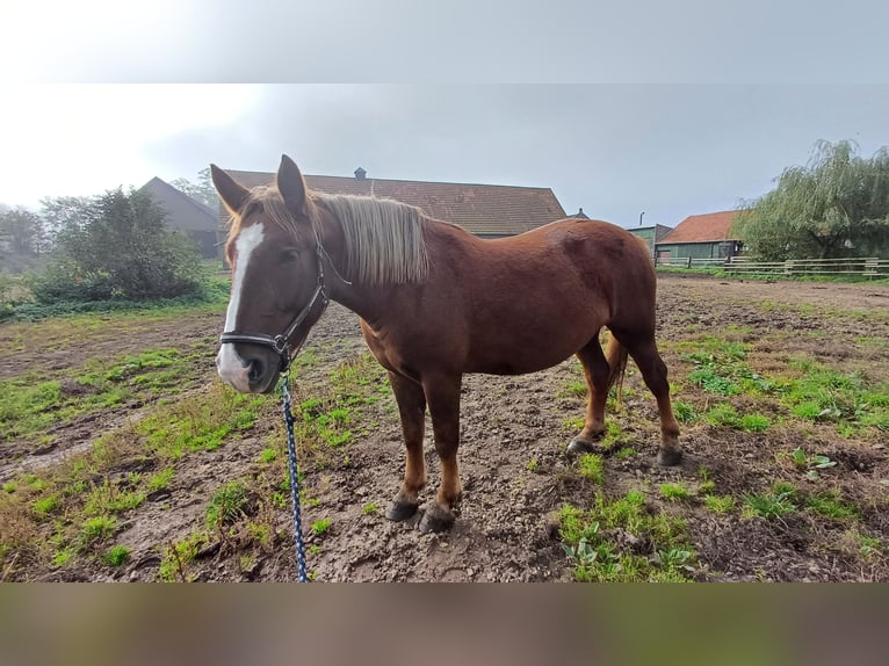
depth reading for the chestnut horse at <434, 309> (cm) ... 151
